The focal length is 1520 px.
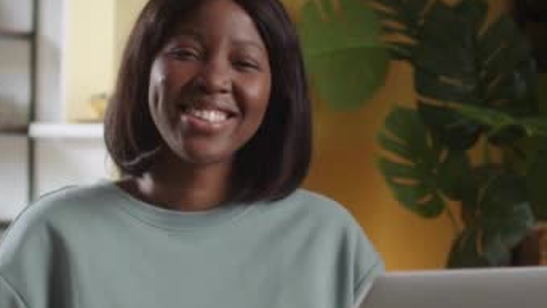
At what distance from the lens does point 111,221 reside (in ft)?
5.09

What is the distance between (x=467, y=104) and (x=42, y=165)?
2186 mm

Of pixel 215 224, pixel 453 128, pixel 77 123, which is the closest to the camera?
pixel 215 224

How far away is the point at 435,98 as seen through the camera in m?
4.12

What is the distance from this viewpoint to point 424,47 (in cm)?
415

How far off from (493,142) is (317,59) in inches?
22.3

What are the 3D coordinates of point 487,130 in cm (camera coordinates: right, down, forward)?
(58, -7, 417)

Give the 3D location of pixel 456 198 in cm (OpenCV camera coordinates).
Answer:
(50, 12, 420)

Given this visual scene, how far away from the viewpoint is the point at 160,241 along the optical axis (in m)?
1.55

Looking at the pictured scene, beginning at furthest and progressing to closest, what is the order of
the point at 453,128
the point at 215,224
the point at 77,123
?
1. the point at 77,123
2. the point at 453,128
3. the point at 215,224

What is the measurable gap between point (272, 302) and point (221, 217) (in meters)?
0.11

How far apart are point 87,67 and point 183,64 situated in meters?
3.91

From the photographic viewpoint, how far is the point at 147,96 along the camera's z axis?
1.63 metres

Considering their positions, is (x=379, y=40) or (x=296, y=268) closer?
(x=296, y=268)

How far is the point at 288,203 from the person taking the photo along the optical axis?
1.68 metres

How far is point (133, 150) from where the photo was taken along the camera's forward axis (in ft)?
5.34

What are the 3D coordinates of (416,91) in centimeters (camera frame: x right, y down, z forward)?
(39, -17, 415)

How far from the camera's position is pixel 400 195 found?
4174 mm

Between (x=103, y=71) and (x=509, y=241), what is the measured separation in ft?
6.31

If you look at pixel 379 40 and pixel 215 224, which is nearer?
pixel 215 224

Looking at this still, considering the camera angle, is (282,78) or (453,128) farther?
(453,128)

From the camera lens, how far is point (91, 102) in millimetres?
5336

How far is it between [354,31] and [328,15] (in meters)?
0.08
